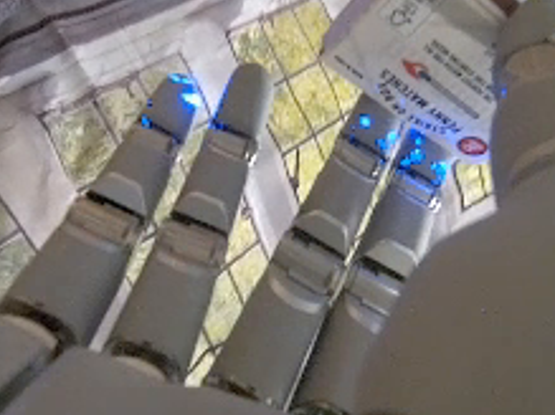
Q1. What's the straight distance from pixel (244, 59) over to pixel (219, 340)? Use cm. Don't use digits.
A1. twenty-nine centimetres

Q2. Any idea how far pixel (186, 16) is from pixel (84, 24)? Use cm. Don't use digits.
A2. eleven centimetres

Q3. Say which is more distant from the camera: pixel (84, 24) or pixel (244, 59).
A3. pixel (244, 59)

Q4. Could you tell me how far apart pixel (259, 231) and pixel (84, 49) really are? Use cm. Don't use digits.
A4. twenty-five centimetres

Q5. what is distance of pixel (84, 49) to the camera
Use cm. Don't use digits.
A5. fifty-four centimetres

